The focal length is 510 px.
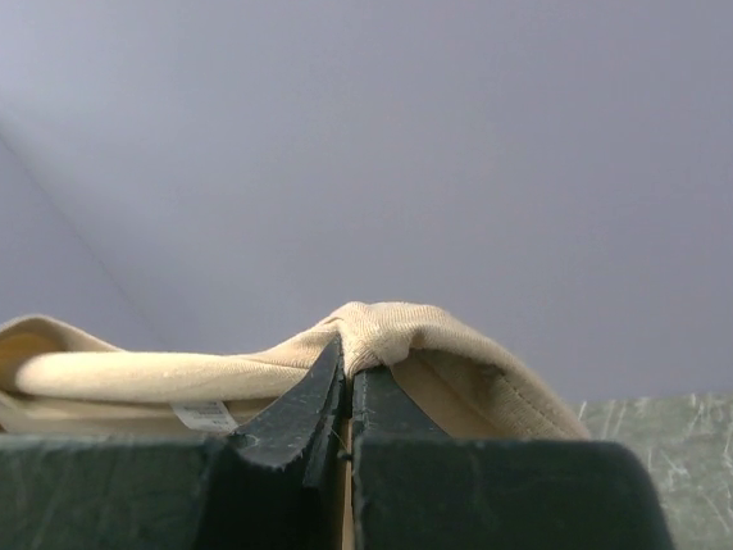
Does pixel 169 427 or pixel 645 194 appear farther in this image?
pixel 645 194

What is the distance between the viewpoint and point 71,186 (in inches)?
35.88

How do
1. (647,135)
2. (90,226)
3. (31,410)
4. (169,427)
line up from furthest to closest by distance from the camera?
(90,226)
(647,135)
(31,410)
(169,427)

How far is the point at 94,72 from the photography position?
0.76 metres

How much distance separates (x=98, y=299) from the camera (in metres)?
1.00

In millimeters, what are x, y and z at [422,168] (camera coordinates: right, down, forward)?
(77, -147, 701)

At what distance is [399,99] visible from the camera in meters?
0.66

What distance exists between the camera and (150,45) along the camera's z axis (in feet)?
2.33

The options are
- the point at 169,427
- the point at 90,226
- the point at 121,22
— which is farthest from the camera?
the point at 90,226

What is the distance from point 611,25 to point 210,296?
776mm

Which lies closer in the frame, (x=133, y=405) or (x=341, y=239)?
(x=133, y=405)

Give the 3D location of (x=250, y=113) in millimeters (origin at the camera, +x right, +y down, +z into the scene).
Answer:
(-166, -231, 727)

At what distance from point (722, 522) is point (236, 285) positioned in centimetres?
81.1

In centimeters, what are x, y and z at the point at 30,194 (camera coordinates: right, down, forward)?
(-61.4, -14.7, 92.1)

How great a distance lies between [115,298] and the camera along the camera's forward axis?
1.03 meters

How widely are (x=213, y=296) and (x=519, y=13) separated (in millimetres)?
704

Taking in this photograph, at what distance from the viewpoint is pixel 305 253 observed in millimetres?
846

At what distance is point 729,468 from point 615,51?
562 mm

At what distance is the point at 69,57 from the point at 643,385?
1027 mm

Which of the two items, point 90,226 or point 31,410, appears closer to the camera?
point 31,410

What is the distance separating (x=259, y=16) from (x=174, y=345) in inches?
28.26

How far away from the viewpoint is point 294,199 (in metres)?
0.79

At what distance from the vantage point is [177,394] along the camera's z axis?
0.600 ft
